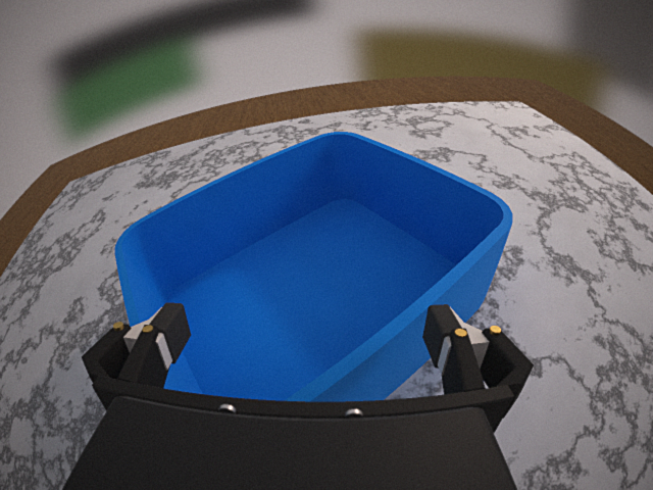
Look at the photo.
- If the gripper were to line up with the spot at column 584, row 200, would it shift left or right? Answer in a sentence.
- For the spot at column 584, row 200, it's right.
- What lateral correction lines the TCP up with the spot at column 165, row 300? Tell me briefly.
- 5.7 inches left, approximately.
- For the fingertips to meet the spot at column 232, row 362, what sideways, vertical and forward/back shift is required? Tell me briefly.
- Should be 2.4 inches left, 3.4 inches down and 2.5 inches forward.
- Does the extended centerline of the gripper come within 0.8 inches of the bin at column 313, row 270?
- no
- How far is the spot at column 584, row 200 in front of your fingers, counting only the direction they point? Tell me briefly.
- 8.4 inches or so.
